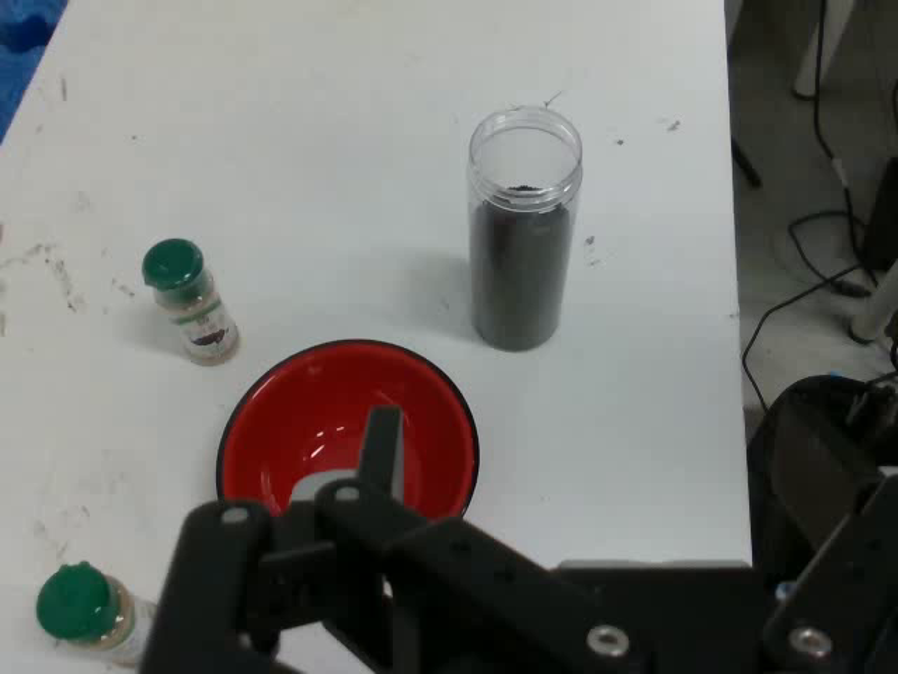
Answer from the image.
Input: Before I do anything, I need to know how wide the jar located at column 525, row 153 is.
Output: Around 2.3 in.
